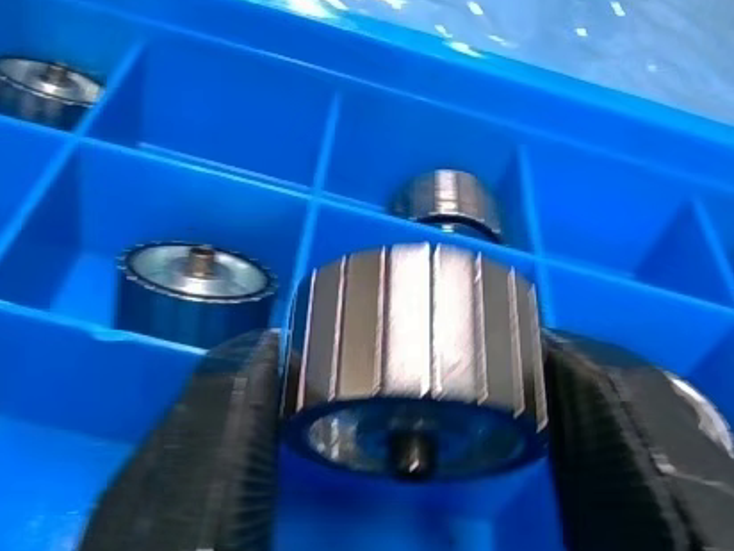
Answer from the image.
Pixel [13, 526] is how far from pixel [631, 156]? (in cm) 17.5 centimeters.
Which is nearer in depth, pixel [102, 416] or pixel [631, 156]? Pixel [102, 416].
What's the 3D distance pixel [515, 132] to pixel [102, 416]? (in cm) 12.8 centimeters.
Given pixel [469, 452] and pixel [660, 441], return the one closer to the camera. Pixel [660, 441].
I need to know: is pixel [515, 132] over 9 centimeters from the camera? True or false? True.
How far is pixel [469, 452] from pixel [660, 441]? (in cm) 3.0 centimeters.
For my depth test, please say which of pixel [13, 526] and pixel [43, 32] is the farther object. Pixel [43, 32].
